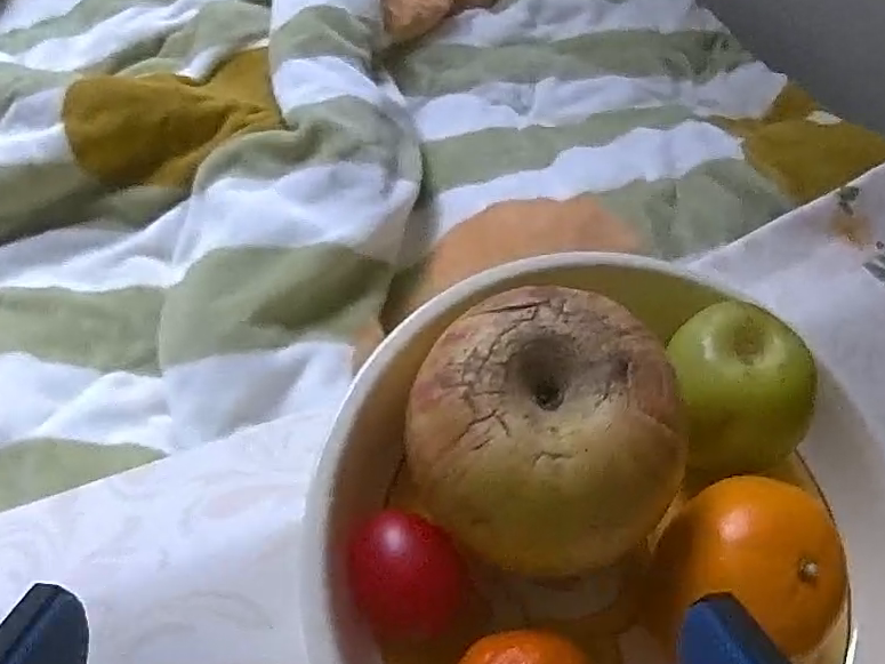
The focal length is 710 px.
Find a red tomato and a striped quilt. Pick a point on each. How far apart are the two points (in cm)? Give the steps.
Red tomato: pixel (405, 572), depth: about 16.2 cm
Striped quilt: pixel (50, 196), depth: about 46.5 cm
Gap across the image: about 31.5 cm
Depth gap = 46.5 - 16.2 = 30.3 cm
Straight-line distance = sqrt(gap across the image^2 + depth gap^2) = sqrt(31.5^2 + 30.3^2) = 43.7 cm
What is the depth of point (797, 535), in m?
0.153
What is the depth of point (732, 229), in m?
0.469
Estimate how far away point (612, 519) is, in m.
0.149
